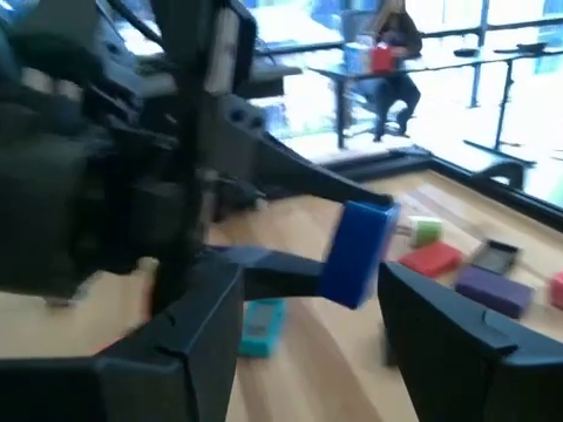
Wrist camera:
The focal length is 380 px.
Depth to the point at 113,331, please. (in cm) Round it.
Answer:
36 cm
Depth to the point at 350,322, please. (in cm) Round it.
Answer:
35 cm
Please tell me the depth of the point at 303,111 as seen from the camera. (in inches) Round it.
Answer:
133 in
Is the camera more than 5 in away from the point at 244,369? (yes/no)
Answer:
Yes
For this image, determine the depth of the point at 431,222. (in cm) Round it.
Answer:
44 cm
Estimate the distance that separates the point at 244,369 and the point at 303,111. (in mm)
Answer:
3249 mm
